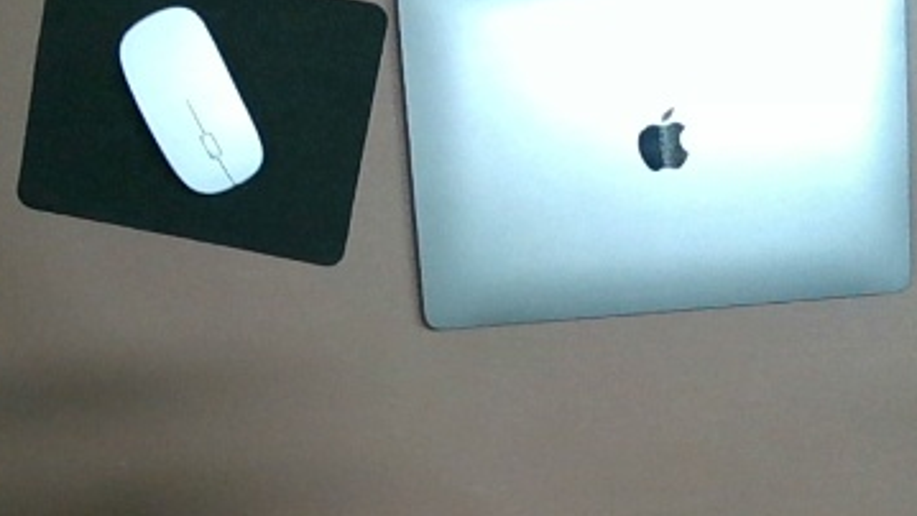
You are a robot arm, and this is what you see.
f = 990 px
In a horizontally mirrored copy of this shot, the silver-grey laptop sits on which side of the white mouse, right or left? left
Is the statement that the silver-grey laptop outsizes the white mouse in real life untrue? no
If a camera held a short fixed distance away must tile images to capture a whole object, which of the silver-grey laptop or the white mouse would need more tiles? the silver-grey laptop
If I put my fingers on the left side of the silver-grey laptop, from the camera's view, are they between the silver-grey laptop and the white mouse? yes
